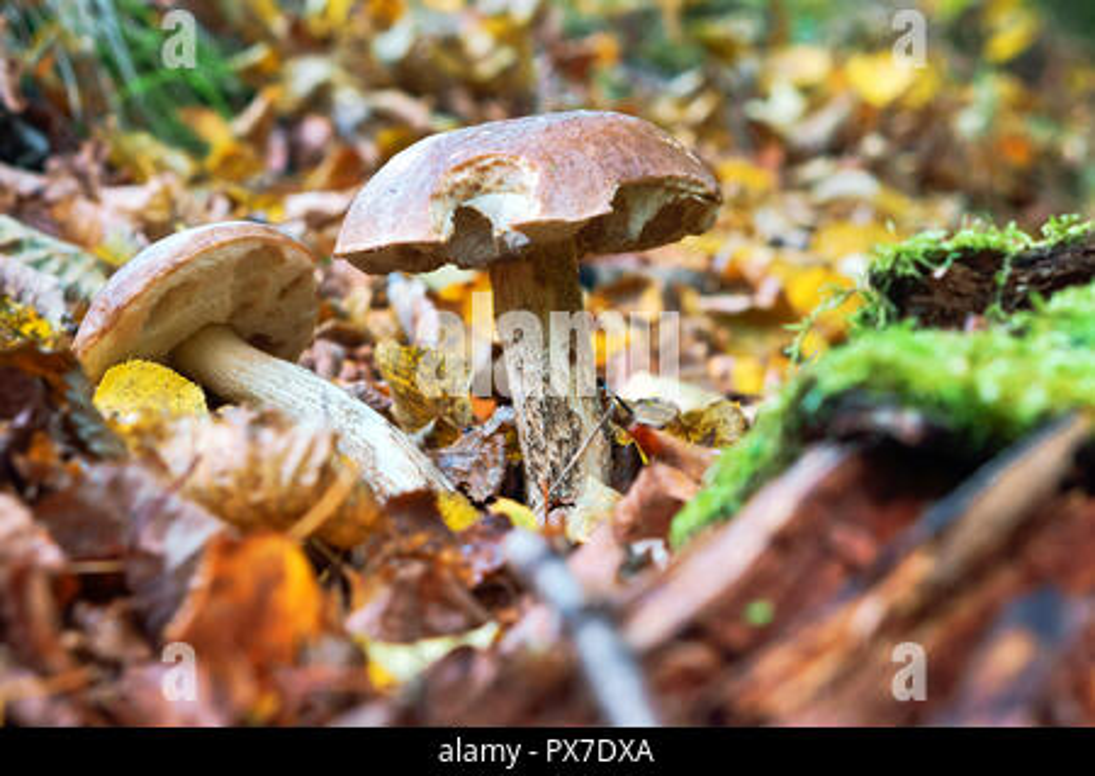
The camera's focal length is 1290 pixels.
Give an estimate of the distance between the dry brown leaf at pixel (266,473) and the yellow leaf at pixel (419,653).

65 mm

